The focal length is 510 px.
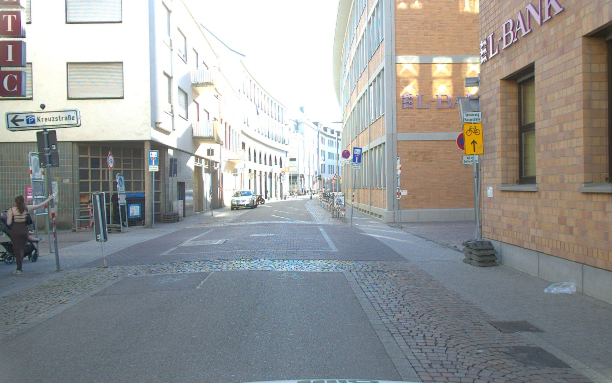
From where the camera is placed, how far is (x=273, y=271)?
31.0 ft

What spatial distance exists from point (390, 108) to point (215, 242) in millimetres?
11094

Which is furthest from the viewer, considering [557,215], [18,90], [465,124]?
[18,90]

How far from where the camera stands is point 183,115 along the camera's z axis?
28.9 m

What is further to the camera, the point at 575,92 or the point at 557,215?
the point at 557,215

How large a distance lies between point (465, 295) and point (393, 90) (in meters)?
15.8

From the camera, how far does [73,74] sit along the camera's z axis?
22.2 meters

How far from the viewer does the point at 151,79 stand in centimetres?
2239

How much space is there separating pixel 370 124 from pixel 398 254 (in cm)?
1617

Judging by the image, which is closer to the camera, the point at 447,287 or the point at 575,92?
the point at 575,92

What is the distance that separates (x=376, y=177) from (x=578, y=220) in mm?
18806

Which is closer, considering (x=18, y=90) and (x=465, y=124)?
(x=465, y=124)

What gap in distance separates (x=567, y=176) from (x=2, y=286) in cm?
968

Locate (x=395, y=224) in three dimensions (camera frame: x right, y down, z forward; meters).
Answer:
(3.46, 1.41, 21.14)

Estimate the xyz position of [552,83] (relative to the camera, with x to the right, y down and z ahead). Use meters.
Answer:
(3.92, -1.63, 8.36)

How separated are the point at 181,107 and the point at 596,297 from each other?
24.7m

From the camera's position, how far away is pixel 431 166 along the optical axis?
22.7 m

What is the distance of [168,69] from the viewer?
80.4 ft

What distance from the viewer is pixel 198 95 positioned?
3287 centimetres

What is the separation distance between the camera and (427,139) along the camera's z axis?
74.2 ft

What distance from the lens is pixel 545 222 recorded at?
8675mm

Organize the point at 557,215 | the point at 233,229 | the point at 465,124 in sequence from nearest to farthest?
the point at 557,215 → the point at 465,124 → the point at 233,229

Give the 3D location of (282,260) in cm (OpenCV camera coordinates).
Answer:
(-61, 149, 1116)
